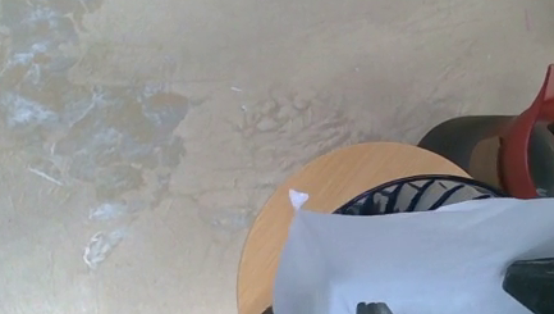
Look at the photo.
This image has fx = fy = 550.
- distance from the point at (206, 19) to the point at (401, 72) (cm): 13.3
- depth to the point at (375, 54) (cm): 38.1
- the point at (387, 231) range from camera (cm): 15.4
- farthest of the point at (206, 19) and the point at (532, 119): point at (206, 19)
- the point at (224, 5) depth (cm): 37.1
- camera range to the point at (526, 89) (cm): 39.5
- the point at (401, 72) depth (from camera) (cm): 38.2
